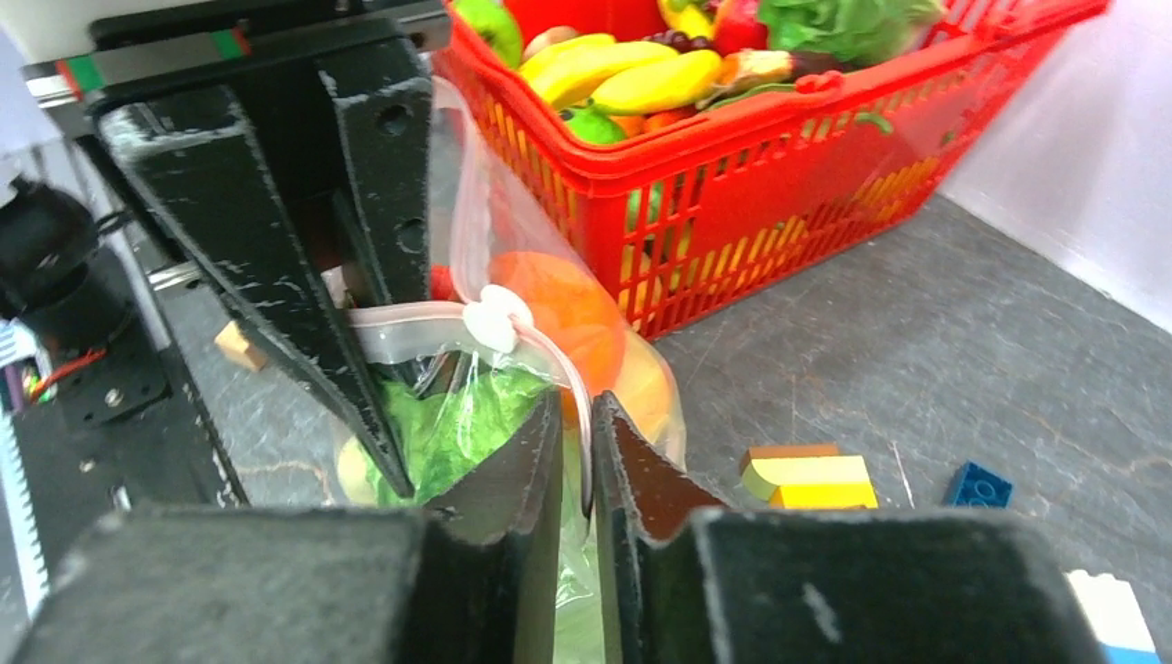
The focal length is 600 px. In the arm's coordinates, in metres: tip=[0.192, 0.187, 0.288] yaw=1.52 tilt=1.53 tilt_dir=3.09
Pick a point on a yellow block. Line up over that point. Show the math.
Yellow block: at (787, 494)
Spot straight below the gripper: (576, 401)
Gap right in the image: about 0.143 m
Gap up in the image: about 0.078 m (measured in the arm's xy plane; from this camera angle, the point appears below the landing spot)
Image right, in the arm's axes = (cos(yaw), sin(yaw)) = (cos(1.52), sin(1.52)) = (0.051, 0.999)
Image up, in the arm's axes = (-sin(yaw), cos(yaw)) = (-0.999, 0.051)
Move = gap right * image right + gap up * image up = 0.143 * (0.051, 0.999) + 0.078 * (-0.999, 0.051) = (-0.071, 0.147) m
Target = tip + move = (0.192, 0.187) + (-0.071, 0.147) = (0.121, 0.334) m
Distance to move = sqrt((-0.071)^2 + 0.147^2) = 0.163 m
Lined up before the move (within 0.02 m)? 0.163 >= 0.02, so no
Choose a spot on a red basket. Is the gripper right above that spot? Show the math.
Red basket: at (799, 169)
Spot straight below the gripper: (576, 401)
Gap right in the image: about 0.143 m
Gap up in the image: about 0.241 m
Image right, in the arm's axes = (cos(yaw), sin(yaw)) = (cos(1.52), sin(1.52)) = (0.051, 0.999)
Image up, in the arm's axes = (-sin(yaw), cos(yaw)) = (-0.999, 0.051)
Move = gap right * image right + gap up * image up = 0.143 * (0.051, 0.999) + 0.241 * (-0.999, 0.051) = (-0.233, 0.155) m
Target = tip + move = (0.192, 0.187) + (-0.233, 0.155) = (-0.041, 0.342) m
Distance to move = sqrt((-0.233)^2 + 0.155^2) = 0.280 m
Lined up (within 0.02 m)? 0.280 >= 0.02, so no
